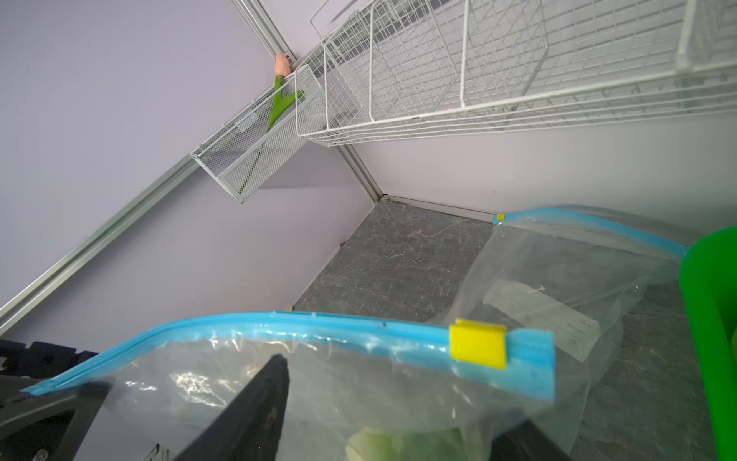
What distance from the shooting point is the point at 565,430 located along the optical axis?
0.271m

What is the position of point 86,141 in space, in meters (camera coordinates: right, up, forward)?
(-0.504, 0.136, 0.456)

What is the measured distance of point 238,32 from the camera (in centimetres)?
56.4

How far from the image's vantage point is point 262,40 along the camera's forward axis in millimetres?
580

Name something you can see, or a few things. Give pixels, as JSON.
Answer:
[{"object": "yellow slider", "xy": [479, 343]}]

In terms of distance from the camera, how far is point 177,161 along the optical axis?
531 millimetres

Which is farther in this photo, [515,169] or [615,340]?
[515,169]

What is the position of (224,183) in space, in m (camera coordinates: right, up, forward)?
(-0.257, 0.067, 0.453)

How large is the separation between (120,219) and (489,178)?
2.281 ft

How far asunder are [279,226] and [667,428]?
27.28 inches

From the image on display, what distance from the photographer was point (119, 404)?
0.173m

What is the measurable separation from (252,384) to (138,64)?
2.139 ft

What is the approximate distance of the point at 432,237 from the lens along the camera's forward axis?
1.831 feet

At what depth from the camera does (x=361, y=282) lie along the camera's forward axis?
59.0 cm

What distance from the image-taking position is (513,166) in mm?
417

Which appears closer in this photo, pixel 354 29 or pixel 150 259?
pixel 354 29

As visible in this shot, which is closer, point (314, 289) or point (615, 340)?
point (615, 340)

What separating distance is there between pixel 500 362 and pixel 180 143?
65.3 centimetres
